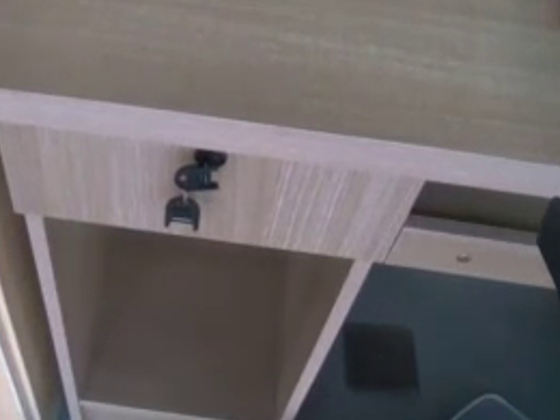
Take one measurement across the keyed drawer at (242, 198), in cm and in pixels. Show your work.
Physical size ≈ 28.7 cm
Edge pixels: (6, 166), (401, 220)
Size in pixels = √((401 - 6)² + (220 - 166)²) = 399 px
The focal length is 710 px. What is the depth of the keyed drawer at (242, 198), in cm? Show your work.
Depth = focal length × physical size / size in pixels = 710 × 28.7 / 399 = 51.1 cm
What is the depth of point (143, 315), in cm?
101.1
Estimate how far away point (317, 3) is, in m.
0.498
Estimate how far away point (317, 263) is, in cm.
77.6
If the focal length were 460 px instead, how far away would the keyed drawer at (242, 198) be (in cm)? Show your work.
Depth = focal length × physical size / size in pixels = 460 × 28.7 / 399 = 33.1 cm
